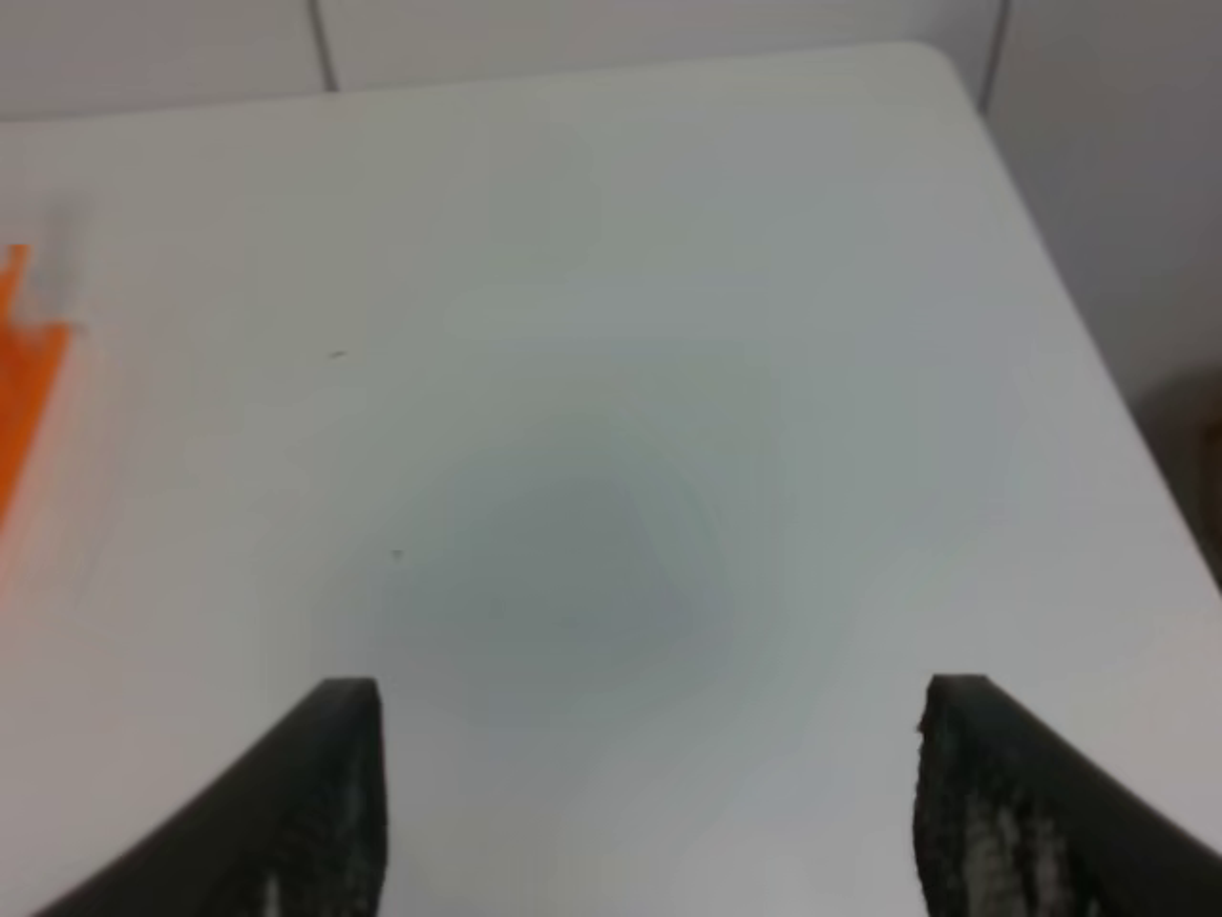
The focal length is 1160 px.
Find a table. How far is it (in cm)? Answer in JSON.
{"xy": [631, 285], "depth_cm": 56.4}
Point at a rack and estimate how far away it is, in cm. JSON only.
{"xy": [23, 411], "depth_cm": 51.3}
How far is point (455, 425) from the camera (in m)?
0.506
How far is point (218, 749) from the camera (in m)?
0.407
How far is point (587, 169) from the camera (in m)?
0.631
